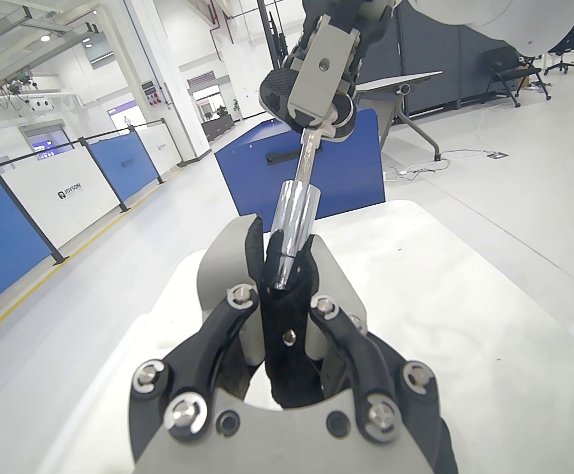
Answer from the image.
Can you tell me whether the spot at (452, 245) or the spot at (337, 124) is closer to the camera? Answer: the spot at (337, 124)
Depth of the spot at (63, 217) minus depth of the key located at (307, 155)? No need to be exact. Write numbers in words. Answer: three hundred three centimetres
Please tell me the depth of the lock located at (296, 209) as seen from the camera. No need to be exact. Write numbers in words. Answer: twelve centimetres
